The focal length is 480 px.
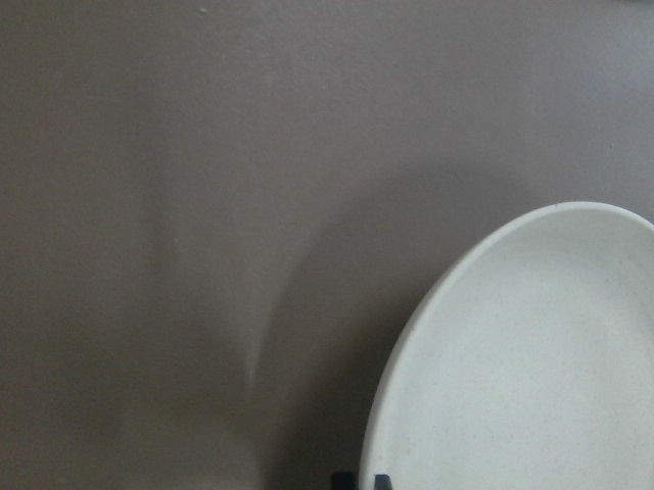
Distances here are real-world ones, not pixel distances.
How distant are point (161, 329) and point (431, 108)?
145 mm

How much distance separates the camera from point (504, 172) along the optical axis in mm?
232

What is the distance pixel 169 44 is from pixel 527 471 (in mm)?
217

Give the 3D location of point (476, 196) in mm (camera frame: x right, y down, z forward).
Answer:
(70, -24, 223)

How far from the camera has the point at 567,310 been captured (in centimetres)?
20.9

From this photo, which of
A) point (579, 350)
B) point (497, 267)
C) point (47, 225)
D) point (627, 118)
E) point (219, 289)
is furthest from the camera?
point (627, 118)

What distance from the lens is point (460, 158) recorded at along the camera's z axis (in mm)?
219

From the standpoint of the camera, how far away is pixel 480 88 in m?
0.225

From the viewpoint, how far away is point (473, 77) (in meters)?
0.223

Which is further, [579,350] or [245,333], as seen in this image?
[579,350]

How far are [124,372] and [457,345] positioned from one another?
12.0 cm

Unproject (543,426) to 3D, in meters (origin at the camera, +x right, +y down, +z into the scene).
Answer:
(0.092, 0.076, 0.203)

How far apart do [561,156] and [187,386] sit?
0.214m

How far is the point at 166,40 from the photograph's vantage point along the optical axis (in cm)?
16.1

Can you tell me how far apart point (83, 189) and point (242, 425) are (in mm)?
95

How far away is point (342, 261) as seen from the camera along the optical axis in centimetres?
18.8

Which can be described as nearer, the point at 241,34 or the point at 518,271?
the point at 241,34

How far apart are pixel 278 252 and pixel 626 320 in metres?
0.165

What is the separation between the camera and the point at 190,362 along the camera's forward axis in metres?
0.161

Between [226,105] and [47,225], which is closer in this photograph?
[47,225]

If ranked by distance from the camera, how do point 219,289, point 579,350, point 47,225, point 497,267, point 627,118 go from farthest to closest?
1. point 627,118
2. point 579,350
3. point 497,267
4. point 219,289
5. point 47,225

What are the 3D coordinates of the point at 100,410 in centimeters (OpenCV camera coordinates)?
(-7.2, 5.2, 15.0)

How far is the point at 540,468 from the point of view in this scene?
201 mm
